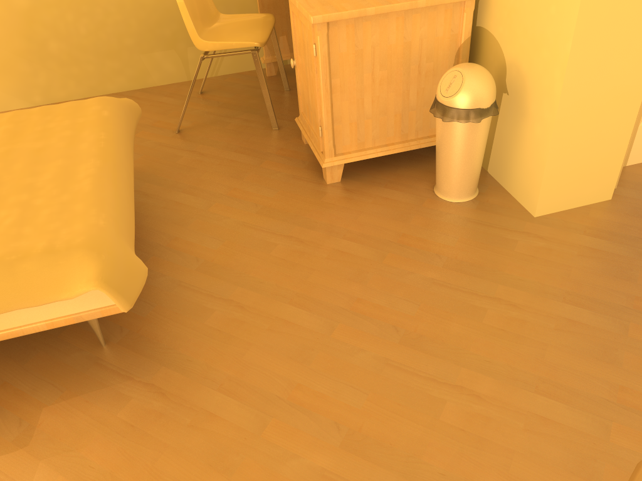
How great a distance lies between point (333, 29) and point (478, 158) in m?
0.73

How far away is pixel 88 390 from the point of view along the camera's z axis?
163 cm

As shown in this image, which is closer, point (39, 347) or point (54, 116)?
point (39, 347)

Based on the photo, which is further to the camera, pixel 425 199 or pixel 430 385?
pixel 425 199

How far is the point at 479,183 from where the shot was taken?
2.36 meters

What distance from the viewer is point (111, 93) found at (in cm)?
340

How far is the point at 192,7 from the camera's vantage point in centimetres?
278

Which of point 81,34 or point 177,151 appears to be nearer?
point 177,151

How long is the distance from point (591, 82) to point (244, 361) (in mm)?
1444

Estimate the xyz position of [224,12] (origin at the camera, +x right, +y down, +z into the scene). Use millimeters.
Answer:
(-575, -1353, 3300)

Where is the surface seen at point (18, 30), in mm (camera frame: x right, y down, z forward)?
(-1666, -1159, 3063)

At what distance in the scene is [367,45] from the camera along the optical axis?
6.98ft

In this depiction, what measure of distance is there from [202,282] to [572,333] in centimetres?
122

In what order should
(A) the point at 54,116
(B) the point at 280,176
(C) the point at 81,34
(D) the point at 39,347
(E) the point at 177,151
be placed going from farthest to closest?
(C) the point at 81,34, (E) the point at 177,151, (B) the point at 280,176, (A) the point at 54,116, (D) the point at 39,347

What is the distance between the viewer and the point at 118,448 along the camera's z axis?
4.83 feet

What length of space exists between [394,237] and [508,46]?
2.71ft

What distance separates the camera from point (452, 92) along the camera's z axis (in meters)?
2.00

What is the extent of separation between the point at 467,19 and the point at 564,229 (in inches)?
35.1

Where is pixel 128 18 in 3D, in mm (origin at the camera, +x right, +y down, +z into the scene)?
(-1102, -1271, 3178)

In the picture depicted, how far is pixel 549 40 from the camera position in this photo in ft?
6.02

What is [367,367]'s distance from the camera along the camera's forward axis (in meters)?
1.63

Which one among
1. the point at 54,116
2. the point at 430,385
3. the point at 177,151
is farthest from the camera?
the point at 177,151

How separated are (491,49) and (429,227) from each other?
29.2 inches
